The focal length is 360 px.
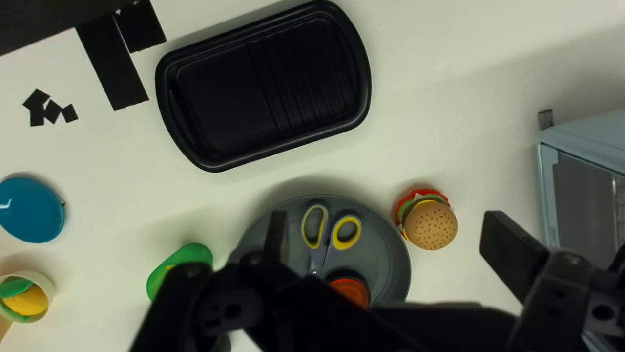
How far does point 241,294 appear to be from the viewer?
112mm

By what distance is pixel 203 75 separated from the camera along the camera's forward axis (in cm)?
44.7

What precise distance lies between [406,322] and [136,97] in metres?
0.467

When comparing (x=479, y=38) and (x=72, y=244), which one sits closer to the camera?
(x=479, y=38)

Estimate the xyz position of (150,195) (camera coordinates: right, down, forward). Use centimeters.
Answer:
(-22.8, 2.6, 49.7)

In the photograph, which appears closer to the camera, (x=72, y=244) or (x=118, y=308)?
(x=72, y=244)

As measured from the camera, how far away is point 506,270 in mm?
138

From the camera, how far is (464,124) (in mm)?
466

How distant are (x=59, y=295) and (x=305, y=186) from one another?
416 mm

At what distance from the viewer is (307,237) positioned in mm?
503

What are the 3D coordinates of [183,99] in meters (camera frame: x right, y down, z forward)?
(-0.166, -0.099, 0.454)

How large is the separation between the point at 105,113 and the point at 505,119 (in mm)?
517

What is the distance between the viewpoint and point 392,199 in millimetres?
499

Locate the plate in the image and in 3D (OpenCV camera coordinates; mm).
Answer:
(381, 257), at (97, 116, 520)

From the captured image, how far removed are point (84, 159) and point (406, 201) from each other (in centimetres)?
43.6

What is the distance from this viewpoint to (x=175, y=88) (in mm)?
441

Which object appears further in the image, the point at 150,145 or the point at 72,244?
the point at 72,244

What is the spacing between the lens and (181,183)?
492 millimetres
